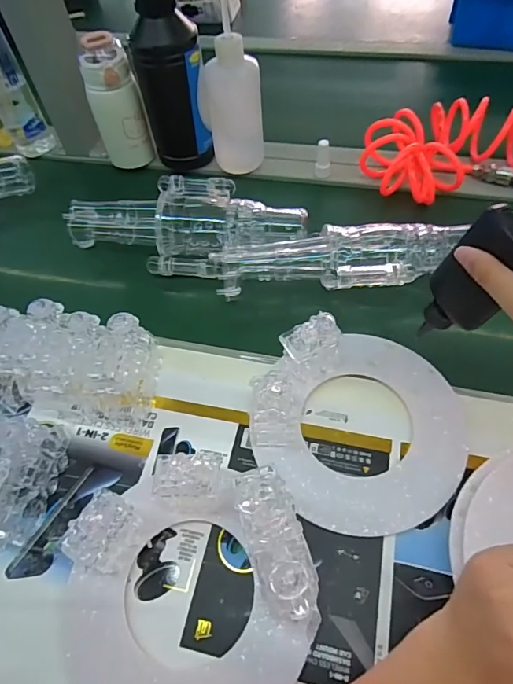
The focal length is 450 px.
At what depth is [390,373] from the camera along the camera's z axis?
45.1 cm

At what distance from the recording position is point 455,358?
1.652ft

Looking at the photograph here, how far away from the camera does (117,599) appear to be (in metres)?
0.361

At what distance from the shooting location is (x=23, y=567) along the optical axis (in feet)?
1.251

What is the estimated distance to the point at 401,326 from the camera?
1.756 ft

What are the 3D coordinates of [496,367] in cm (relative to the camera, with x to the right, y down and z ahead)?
(25.5, 2.7, 47.9)

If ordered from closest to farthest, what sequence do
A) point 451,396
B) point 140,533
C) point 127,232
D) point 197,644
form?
point 197,644, point 140,533, point 451,396, point 127,232

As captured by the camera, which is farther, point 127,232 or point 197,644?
point 127,232

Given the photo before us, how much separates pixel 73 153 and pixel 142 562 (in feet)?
1.989

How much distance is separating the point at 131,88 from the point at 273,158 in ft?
0.702

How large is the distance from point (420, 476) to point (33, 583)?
0.341m

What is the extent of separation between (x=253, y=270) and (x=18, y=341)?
0.817ft

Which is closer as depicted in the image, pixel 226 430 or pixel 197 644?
pixel 197 644

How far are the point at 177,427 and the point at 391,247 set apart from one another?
292 millimetres

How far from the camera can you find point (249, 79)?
1.860ft

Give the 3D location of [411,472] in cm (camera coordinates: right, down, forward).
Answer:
(13.8, 11.6, 40.0)

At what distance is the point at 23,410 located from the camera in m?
0.461

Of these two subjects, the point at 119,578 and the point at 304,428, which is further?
the point at 304,428

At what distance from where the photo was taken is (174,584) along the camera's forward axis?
1.201 ft

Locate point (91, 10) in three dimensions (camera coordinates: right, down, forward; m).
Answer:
(-0.427, -0.859, 1.166)

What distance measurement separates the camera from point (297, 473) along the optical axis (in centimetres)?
39.9

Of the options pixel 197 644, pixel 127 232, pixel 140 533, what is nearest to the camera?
pixel 197 644

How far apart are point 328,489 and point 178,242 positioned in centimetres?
34.7
